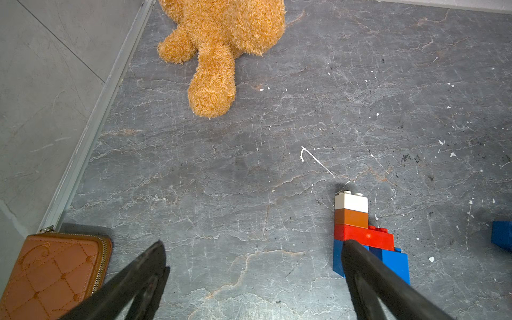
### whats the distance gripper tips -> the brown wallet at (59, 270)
Distance is 278 millimeters.

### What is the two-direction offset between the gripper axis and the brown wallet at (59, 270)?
You'd move 237 millimeters to the left and 128 millimeters down.

